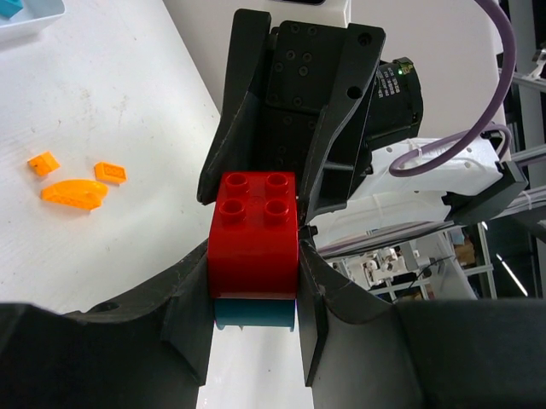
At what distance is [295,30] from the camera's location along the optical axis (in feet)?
0.636

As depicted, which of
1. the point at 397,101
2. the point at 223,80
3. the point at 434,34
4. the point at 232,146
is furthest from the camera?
the point at 223,80

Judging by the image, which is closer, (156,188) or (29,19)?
(29,19)

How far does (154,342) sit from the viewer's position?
6.5 centimetres

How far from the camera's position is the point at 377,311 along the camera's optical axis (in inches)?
2.73

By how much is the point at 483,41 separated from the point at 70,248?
753 millimetres

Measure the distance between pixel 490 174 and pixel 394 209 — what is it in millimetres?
124

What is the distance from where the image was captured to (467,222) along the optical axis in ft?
1.539

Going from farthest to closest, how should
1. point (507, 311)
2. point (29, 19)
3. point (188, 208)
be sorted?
point (188, 208) > point (29, 19) > point (507, 311)

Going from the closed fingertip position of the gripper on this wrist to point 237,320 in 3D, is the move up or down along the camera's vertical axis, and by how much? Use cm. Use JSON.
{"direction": "down", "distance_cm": 2.8}

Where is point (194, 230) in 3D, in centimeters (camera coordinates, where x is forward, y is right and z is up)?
(48.1, -11.5, -3.1)

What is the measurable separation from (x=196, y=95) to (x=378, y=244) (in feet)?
1.783

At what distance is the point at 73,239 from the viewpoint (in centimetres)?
29.4

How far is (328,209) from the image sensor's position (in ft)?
0.626

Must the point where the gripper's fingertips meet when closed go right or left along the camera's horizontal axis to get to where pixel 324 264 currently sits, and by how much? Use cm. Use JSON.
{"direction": "right", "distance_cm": 2.2}

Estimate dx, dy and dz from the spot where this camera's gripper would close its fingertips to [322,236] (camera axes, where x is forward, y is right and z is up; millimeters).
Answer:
(336, 74, -23)

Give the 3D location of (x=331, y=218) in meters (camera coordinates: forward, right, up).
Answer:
(0.482, 0.082, -0.013)

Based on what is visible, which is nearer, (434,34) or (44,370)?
(44,370)

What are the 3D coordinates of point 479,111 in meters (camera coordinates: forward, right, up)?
(0.683, 0.424, 0.203)

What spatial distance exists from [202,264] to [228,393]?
389mm

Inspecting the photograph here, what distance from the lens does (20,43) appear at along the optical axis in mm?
305

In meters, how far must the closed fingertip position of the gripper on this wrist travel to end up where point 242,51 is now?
0.111

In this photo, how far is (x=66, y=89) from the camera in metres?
0.339

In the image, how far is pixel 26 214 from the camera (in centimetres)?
26.2

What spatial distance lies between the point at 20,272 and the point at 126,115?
23.8 cm

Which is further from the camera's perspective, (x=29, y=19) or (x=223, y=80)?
(x=223, y=80)

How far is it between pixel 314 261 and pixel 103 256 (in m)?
0.274
